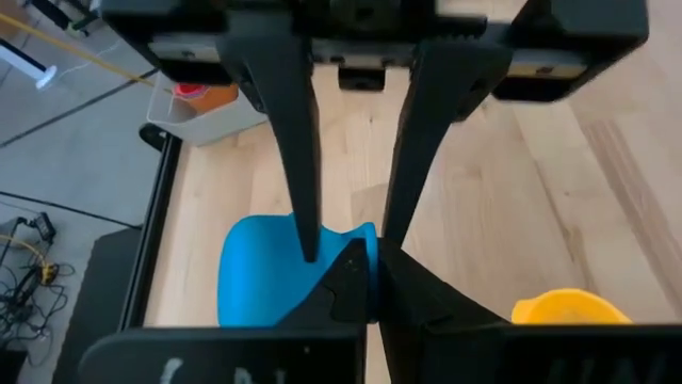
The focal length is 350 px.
Q: The point at (x=252, y=36) or the point at (x=490, y=283): which one is farther away from the camera?
A: the point at (x=490, y=283)
Q: What depth does the camera see the point at (x=584, y=165) at? No need to be exact.
A: 300 mm
Q: Check whether the distance from the camera to the point at (x=461, y=284) exceeds 100 mm. (Y/N)
A: Y
Q: distance the point at (x=461, y=284) and the point at (x=102, y=209)
No need to be exact.
A: 2440 mm
Q: What's the length of the vector from the point at (x=207, y=79) to the point at (x=94, y=312)? No need to be exact.
A: 2081 mm
Q: Find the depth of the point at (x=94, y=312). No need to be exact.
A: 1733 mm
Q: From the point at (x=490, y=283), how far is the point at (x=584, y=165)? No need to be exact.
A: 133 mm
